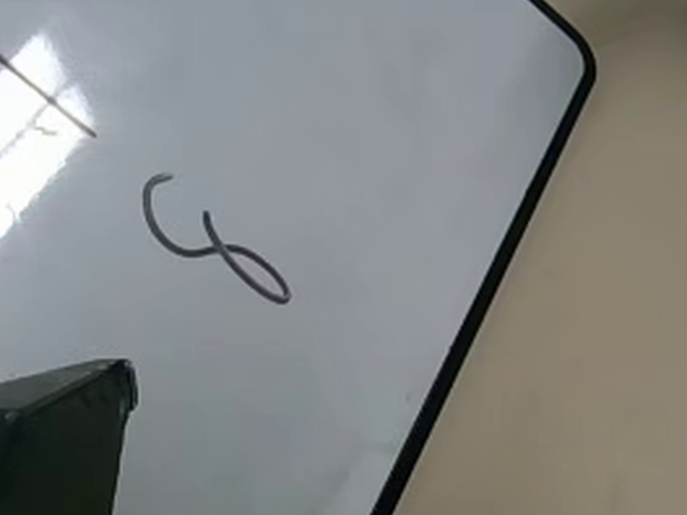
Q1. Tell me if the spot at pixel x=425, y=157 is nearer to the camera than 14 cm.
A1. no

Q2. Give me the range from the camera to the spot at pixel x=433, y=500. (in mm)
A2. 247 mm from the camera.

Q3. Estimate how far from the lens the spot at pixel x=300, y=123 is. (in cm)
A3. That's 26 cm.

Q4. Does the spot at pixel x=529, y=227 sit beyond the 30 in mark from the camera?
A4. no

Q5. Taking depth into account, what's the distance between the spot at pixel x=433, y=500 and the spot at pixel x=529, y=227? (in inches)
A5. Just about 4 in.

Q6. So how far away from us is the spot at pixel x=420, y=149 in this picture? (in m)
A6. It's about 0.28 m away.

